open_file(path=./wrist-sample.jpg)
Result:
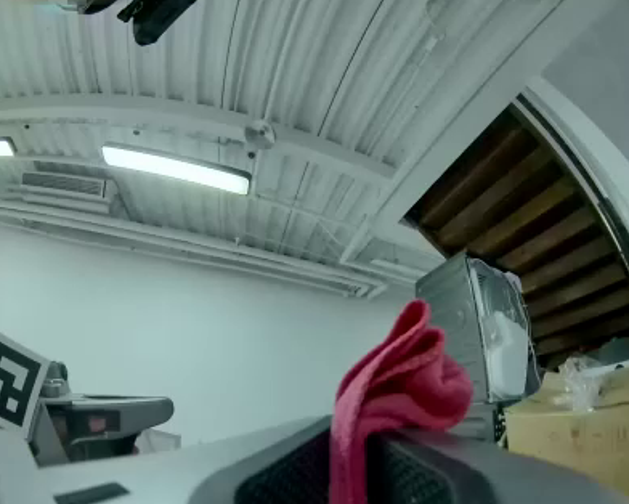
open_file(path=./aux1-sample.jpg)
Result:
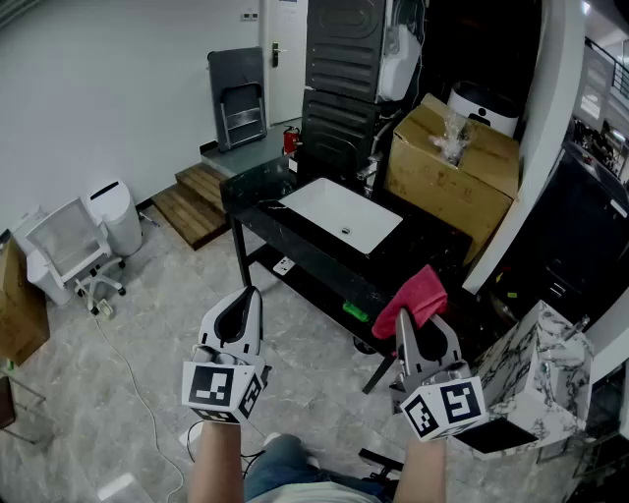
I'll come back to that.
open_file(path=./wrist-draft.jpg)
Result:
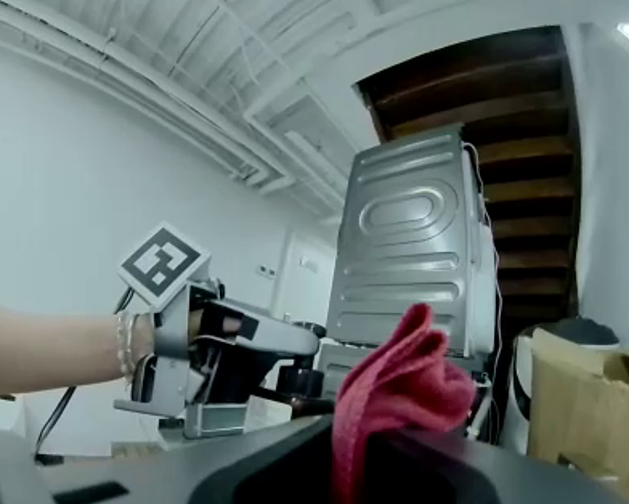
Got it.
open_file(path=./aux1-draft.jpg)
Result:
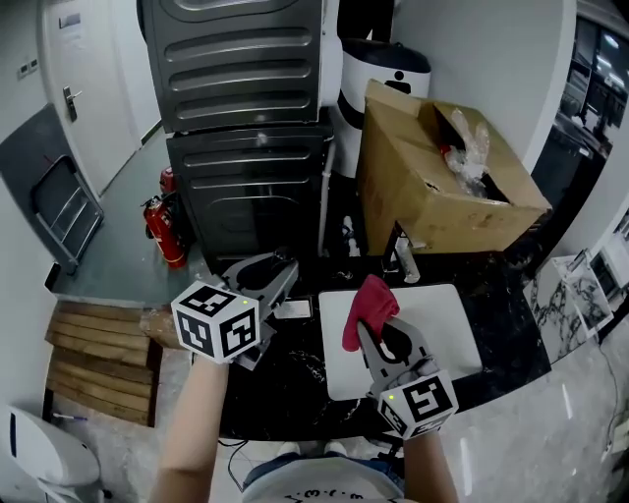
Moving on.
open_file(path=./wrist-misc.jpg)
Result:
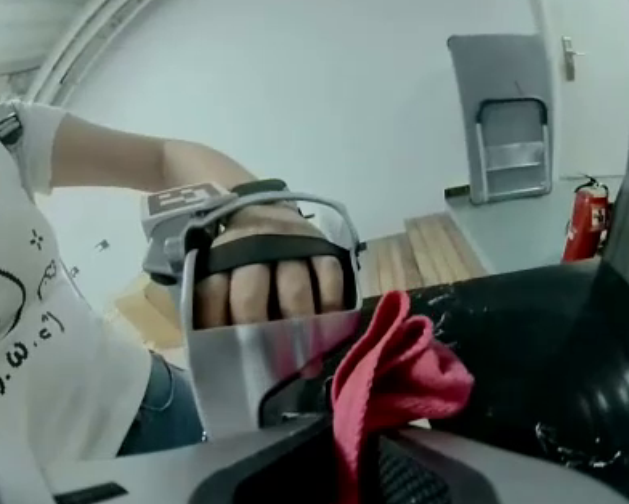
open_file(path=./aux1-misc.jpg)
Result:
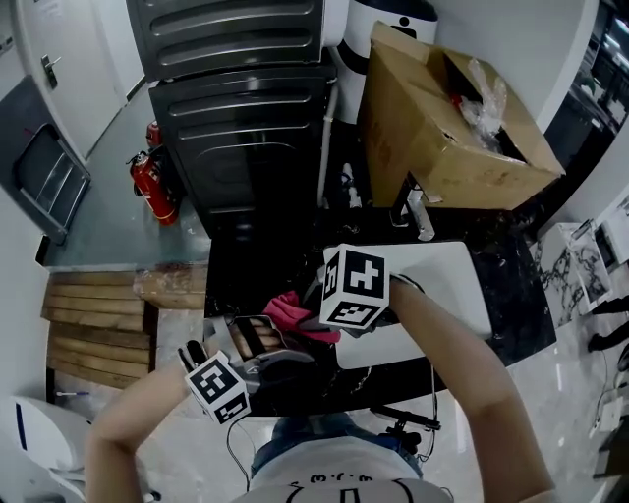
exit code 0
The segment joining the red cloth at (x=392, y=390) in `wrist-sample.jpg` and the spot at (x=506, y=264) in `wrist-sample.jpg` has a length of 7.5 feet.
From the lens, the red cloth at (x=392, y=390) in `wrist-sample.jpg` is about 0.3 feet away.
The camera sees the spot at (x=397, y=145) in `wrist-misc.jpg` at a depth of 5.2 feet.
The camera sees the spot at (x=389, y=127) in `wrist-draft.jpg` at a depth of 5.3 feet.
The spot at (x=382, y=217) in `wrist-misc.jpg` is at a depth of 6.2 feet.
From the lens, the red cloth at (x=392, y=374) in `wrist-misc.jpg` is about 0.3 feet away.
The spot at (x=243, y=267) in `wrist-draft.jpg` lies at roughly 7.3 feet from the camera.
